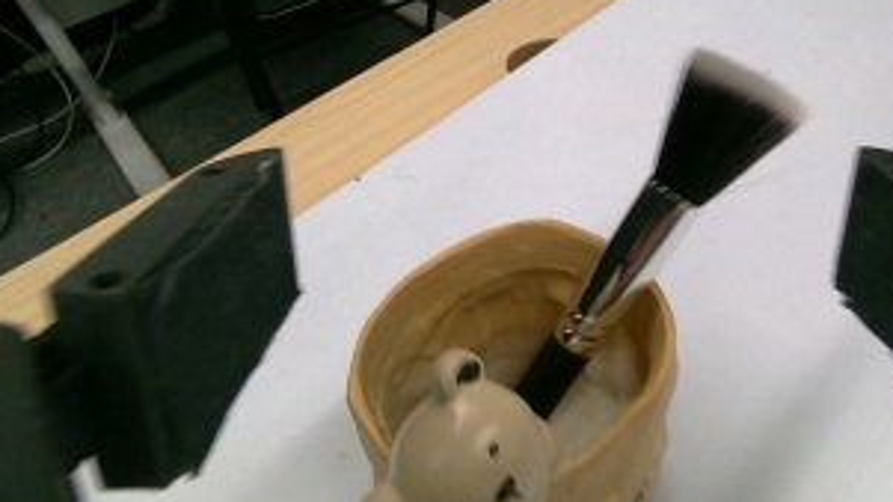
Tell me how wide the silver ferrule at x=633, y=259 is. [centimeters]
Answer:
1.2 cm
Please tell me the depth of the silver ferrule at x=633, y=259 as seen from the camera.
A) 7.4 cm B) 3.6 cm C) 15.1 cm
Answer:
C)
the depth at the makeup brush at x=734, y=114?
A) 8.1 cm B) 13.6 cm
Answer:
B)
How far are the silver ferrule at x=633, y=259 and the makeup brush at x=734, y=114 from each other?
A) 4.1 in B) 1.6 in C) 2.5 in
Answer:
B)
